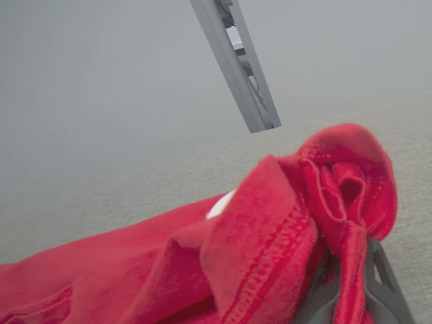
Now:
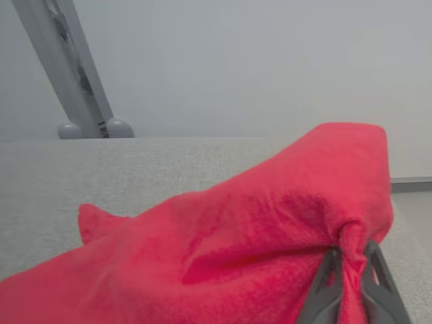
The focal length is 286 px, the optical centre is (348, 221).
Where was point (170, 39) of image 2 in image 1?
[316, 42]
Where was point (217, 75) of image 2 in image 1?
[355, 65]
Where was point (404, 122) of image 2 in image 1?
out of view
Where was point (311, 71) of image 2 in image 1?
out of view
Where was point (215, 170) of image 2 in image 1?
[396, 117]
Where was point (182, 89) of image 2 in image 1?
[327, 86]
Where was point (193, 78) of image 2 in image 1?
[335, 73]
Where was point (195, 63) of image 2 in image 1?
[337, 58]
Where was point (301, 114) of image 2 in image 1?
out of view
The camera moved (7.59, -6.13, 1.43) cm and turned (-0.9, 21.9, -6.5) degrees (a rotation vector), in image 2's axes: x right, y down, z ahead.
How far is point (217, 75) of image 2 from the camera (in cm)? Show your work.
In image 1: (355, 65)
Lens distortion: small
With the camera's turn undone = (355, 65) rotated by (0.9, -21.9, 6.5) degrees = (261, 46)
Shift in x = 261 - 217 = 44 px
Pixels from centre = 261 - 348 = -87 px
Depth = (focal length * move right - pixels from centre * move ahead) / shift = (286 * 7.59 - (-87) * 1.43) / 44 = (2170.74 - (-124.41)) / 44 = 2295.15 / 44 = 52.2 cm
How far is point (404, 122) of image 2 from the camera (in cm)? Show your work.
In image 1: out of view, so can't triangulate
Depth ≈ 69.6 cm
